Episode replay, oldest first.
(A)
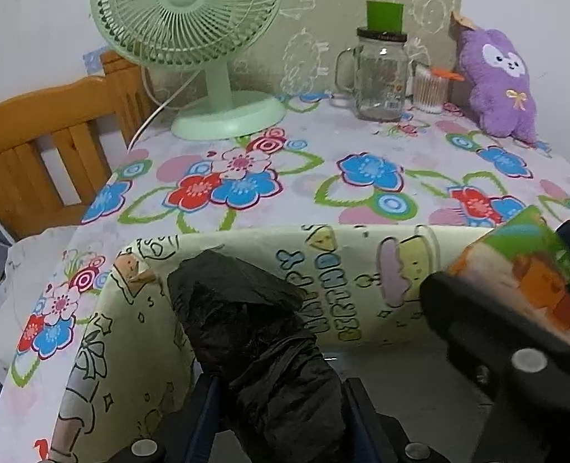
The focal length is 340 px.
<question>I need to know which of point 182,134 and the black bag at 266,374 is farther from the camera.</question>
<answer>Point 182,134</answer>
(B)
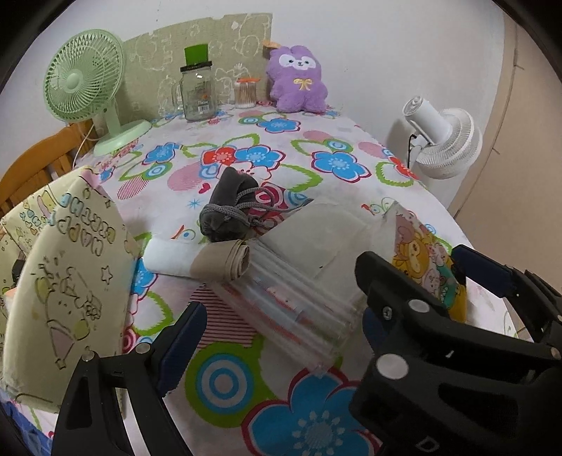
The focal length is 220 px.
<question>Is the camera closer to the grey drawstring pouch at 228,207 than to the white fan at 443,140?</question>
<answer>Yep</answer>
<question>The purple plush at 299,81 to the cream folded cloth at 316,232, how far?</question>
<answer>422mm</answer>
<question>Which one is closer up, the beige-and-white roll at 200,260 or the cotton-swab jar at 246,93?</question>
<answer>The beige-and-white roll</answer>
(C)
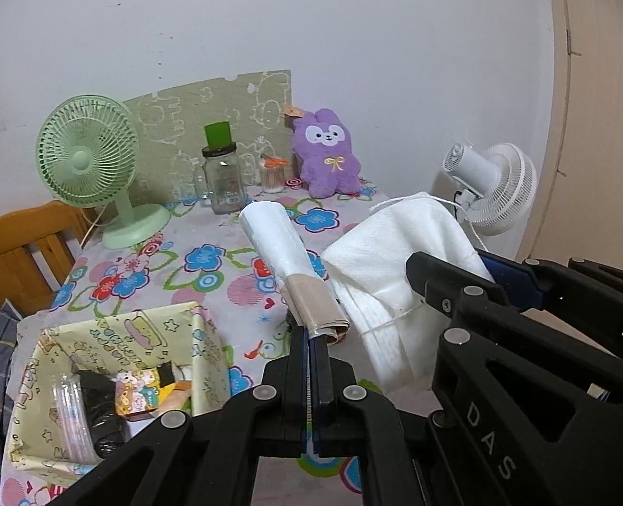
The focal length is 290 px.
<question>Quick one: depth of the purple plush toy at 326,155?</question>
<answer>601mm</answer>
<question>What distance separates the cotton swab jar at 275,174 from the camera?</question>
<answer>639mm</answer>
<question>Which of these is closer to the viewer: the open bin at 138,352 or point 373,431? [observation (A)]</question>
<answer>Point 373,431</answer>
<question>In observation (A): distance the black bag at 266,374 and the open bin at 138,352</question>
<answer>61mm</answer>
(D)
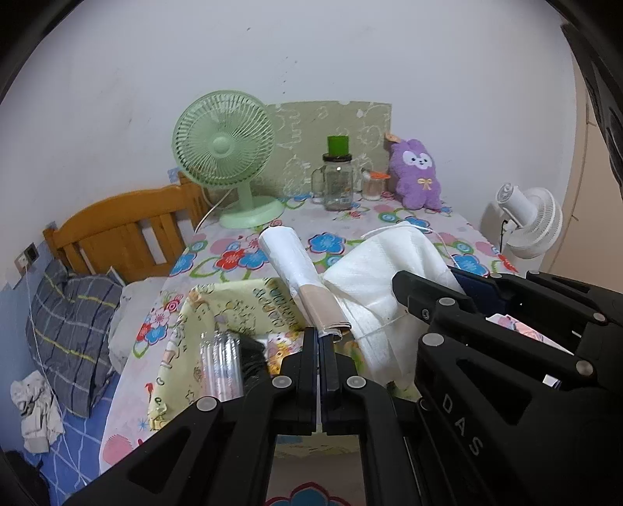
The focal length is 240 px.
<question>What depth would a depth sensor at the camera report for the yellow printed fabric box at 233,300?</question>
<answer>240mm</answer>
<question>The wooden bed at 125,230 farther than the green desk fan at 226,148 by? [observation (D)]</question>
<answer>263mm</answer>
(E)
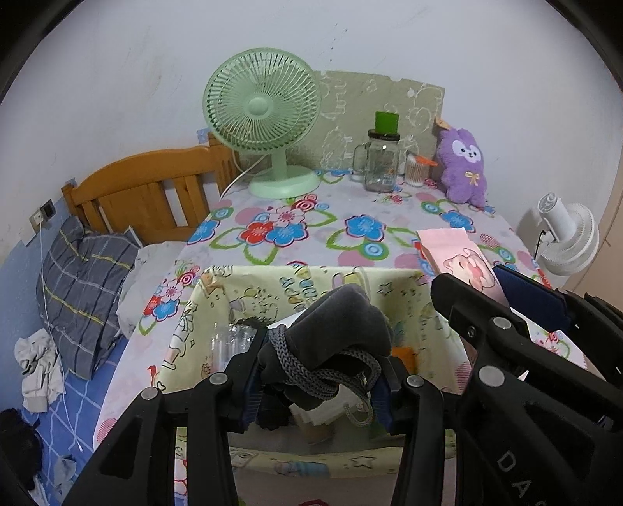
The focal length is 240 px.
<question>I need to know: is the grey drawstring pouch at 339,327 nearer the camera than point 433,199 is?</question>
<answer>Yep</answer>
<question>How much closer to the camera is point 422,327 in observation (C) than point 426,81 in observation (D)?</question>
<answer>357mm</answer>
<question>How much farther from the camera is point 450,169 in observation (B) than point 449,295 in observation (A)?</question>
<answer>388mm</answer>
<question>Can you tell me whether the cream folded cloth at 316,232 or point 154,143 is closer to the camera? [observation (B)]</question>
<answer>The cream folded cloth at 316,232</answer>
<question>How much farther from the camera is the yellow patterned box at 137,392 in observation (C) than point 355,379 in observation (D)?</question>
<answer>145mm</answer>
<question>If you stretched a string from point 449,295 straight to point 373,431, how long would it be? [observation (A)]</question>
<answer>41mm</answer>
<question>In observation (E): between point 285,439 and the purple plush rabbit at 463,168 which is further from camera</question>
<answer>The purple plush rabbit at 463,168</answer>
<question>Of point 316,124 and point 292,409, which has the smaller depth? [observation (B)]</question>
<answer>Point 292,409</answer>
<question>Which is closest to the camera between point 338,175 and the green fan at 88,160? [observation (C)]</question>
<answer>The green fan at 88,160</answer>
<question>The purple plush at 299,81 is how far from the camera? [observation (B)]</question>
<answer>381mm</answer>
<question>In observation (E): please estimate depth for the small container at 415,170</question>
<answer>525mm</answer>
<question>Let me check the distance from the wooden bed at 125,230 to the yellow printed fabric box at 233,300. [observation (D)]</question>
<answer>741mm</answer>
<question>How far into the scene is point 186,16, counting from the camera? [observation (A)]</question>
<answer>308mm</answer>
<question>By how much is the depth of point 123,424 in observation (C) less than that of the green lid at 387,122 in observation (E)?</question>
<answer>205mm</answer>
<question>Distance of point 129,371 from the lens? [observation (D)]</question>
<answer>242mm</answer>
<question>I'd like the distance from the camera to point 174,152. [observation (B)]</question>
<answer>296mm</answer>
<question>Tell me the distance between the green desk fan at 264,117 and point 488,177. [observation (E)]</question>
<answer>673mm</answer>
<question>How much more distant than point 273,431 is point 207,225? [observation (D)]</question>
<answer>518mm</answer>
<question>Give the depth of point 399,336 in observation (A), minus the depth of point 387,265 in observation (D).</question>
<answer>40mm</answer>
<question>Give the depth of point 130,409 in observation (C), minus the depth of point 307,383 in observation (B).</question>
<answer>98mm</answer>
